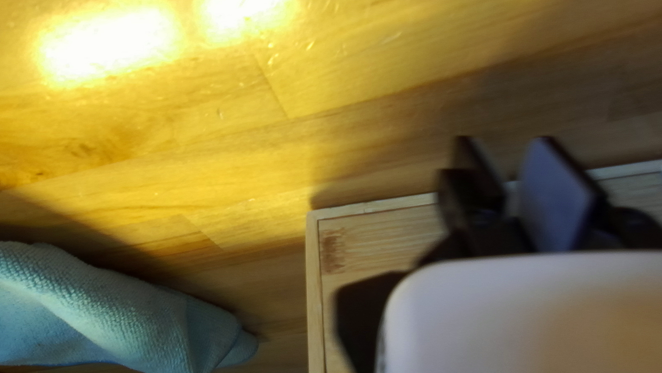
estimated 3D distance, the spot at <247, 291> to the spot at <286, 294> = 2.9 cm
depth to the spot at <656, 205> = 18.1 cm
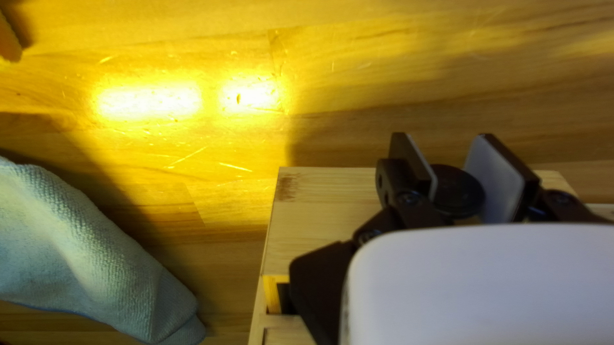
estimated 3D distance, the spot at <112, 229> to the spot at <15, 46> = 12.2 cm
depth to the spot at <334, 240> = 15.3 cm
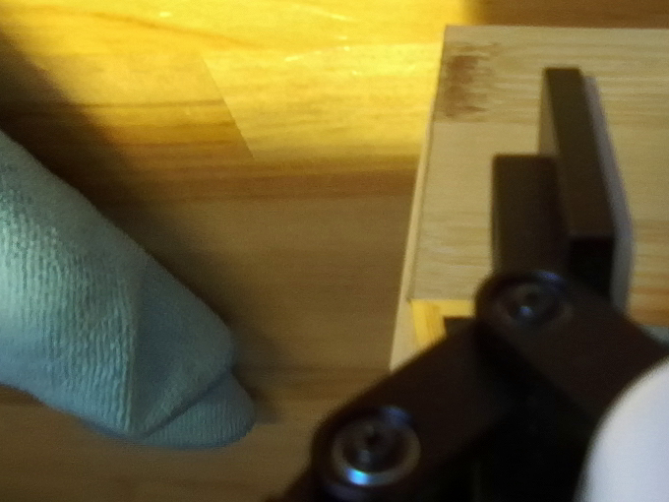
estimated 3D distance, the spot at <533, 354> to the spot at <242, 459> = 43.0 cm
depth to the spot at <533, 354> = 9.5 cm
